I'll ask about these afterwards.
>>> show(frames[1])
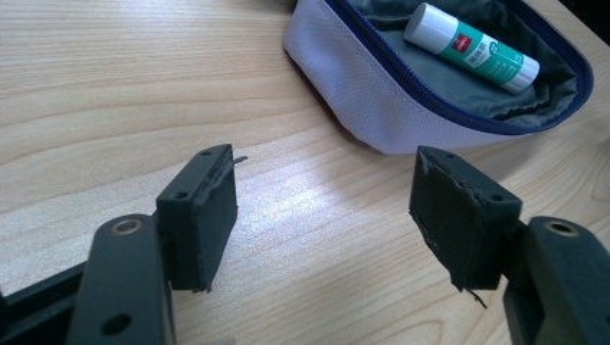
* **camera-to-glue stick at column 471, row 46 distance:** 211 millimetres
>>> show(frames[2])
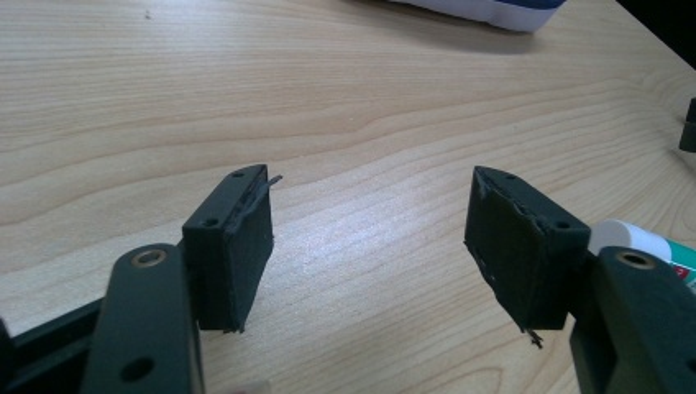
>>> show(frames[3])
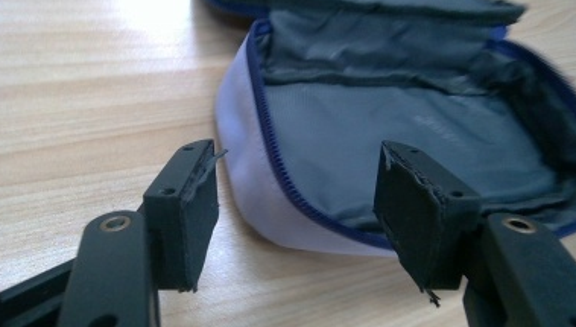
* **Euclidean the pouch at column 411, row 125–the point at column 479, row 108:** 67 millimetres
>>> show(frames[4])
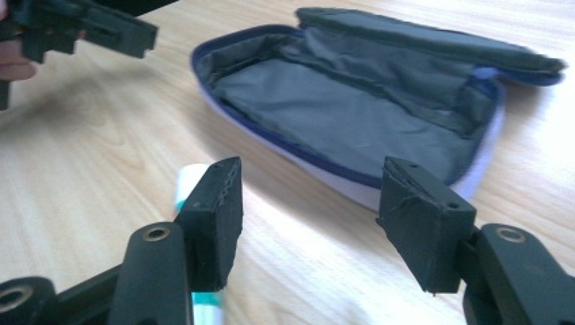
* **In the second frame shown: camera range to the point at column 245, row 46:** 183 millimetres
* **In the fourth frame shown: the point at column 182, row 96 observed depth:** 273 millimetres
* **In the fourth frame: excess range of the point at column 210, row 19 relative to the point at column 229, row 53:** 140 millimetres
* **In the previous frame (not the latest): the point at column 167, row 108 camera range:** 162 millimetres
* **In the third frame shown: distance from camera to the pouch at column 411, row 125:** 201 millimetres
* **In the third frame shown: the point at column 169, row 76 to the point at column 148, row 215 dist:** 118 millimetres
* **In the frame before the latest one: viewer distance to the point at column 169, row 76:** 172 millimetres
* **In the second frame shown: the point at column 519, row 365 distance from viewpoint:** 140 millimetres
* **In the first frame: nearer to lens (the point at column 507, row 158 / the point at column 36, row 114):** the point at column 36, row 114
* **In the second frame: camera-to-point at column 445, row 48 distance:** 256 millimetres
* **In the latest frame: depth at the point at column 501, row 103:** 163 millimetres
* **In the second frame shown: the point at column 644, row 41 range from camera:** 445 millimetres
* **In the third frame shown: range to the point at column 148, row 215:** 74 millimetres
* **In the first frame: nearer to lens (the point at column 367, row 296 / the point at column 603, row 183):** the point at column 367, row 296
